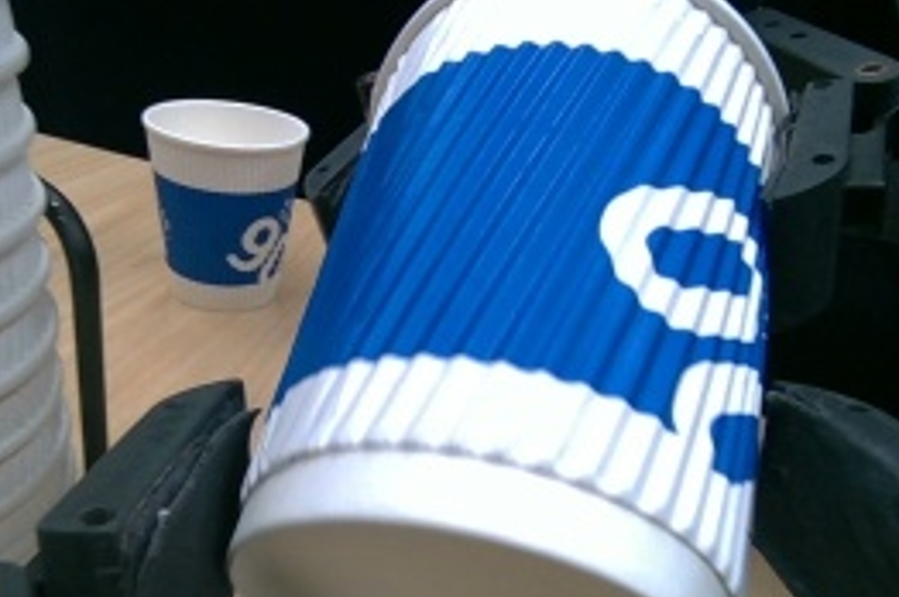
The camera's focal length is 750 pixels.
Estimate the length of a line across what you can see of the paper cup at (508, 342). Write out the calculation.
Real span ≈ 4.8 cm
Opposite edges: (302, 319), (759, 370)
Span in pixels = √((759 − 302)² + (370 − 319)²) = 460 px
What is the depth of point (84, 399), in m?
0.189
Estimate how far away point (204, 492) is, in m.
0.078
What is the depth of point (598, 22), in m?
0.084
